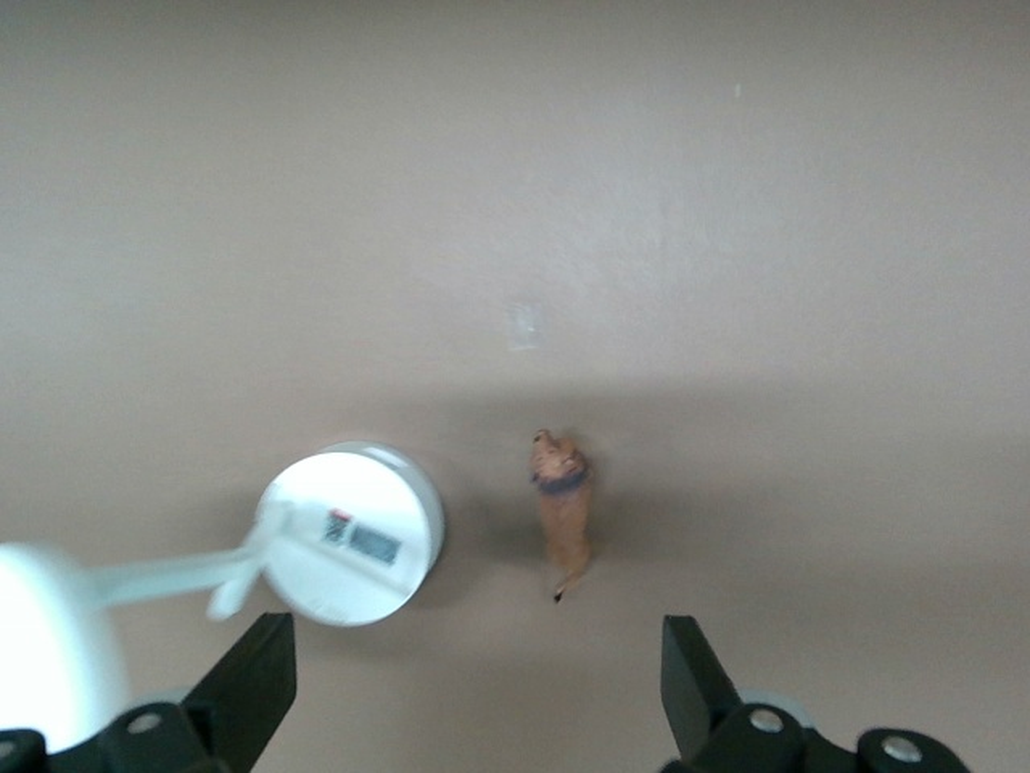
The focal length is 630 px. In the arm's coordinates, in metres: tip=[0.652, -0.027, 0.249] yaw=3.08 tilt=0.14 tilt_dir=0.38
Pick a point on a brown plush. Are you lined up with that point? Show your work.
Brown plush: at (564, 475)
Spot straight below the gripper: (543, 457)
Error right in the picture: about 0.012 m
Error up in the picture: about -0.010 m
Picture right, in the arm's axes = (cos(yaw), sin(yaw)) = (cos(3.08), sin(3.08)) = (-0.998, 0.062)
Picture up, in the arm's axes = (-sin(yaw), cos(yaw)) = (-0.062, -0.998)
Move = error right * picture right + error up * picture up = 0.012 * (-0.998, 0.062) + (-0.010) * (-0.062, -0.998) = (-0.011, 0.011) m
Goal = tip + move = (0.652, -0.027) + (-0.011, 0.011) = (0.641, -0.016) m
Length of the move = sqrt((-0.011)^2 + 0.011^2) = 0.016 m
Lined up (within 0.02 m)? 0.016 < 0.02, so yes
